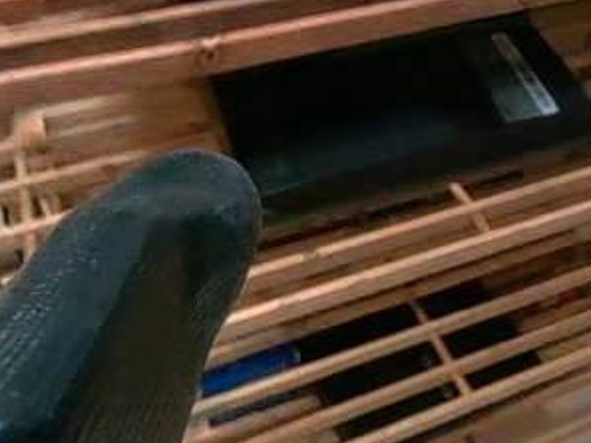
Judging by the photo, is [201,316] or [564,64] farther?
[564,64]

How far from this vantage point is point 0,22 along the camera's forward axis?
16.03 inches

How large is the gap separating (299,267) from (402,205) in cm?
9.4

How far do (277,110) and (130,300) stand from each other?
1.721 ft

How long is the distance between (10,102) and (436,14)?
204 mm

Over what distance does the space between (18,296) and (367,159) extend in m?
0.485

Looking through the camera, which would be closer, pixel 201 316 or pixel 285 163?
pixel 201 316

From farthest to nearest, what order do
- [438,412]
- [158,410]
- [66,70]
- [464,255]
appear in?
[438,412], [464,255], [66,70], [158,410]

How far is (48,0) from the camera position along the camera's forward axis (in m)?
0.409

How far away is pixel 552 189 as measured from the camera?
55.1cm

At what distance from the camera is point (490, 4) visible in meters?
0.408

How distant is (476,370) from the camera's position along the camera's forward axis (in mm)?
776

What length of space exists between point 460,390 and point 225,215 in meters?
0.681

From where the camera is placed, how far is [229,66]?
0.395 meters

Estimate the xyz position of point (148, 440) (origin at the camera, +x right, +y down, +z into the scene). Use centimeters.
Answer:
(-1.3, 2.0, 8.2)

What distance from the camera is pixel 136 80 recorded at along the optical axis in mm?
387

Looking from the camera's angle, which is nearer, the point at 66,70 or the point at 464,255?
the point at 66,70

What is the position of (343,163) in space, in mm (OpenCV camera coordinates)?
(32, -39, 547)

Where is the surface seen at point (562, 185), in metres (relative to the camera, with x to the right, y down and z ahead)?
(0.187, -0.024, 0.554)

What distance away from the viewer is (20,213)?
61.0cm

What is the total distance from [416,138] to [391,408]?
0.329 meters

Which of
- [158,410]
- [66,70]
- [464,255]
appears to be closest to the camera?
[158,410]

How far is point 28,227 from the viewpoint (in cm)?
58.7
